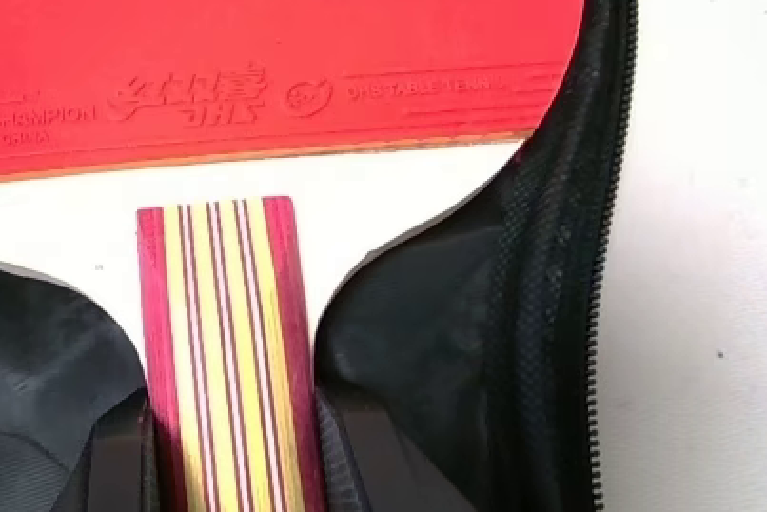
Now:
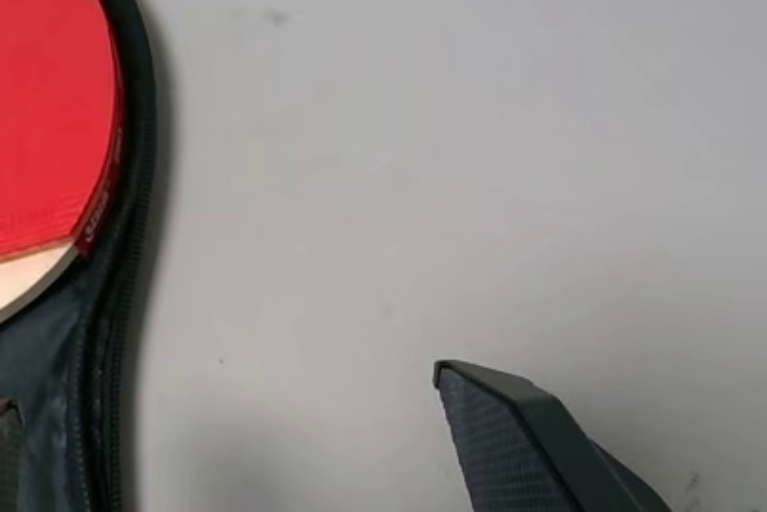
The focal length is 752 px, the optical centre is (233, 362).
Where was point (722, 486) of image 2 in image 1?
out of view
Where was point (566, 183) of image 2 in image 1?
out of view
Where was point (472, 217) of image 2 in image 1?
out of view
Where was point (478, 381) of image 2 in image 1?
on the gripper
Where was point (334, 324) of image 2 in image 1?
out of view
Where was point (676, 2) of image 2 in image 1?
out of view
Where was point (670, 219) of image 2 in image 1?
out of view
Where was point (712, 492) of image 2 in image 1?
out of view
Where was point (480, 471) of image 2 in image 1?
on the gripper
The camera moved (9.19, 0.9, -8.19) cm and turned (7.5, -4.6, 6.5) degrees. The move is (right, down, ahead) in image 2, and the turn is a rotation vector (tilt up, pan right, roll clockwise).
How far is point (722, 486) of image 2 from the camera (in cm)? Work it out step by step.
Same point in image 1: out of view, so can't triangulate
Depth: about 16.4 cm
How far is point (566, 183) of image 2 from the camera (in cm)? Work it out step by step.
Same point in image 1: out of view, so can't triangulate
Depth: about 19.1 cm
